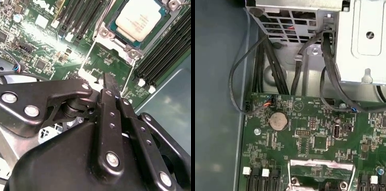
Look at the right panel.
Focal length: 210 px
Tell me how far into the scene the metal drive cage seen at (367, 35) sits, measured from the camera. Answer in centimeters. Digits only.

15.0

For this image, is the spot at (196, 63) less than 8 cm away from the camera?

No.

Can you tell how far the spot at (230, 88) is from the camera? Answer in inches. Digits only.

8.0

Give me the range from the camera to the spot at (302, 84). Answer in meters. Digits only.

0.250

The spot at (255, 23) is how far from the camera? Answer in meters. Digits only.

0.247

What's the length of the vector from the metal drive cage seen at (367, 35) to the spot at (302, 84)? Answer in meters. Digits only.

0.114

